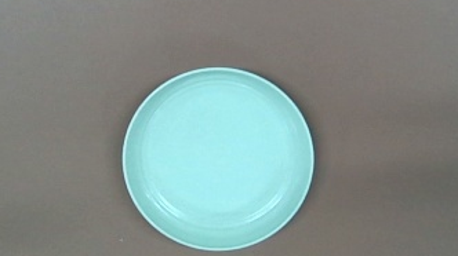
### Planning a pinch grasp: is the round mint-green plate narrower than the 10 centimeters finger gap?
no

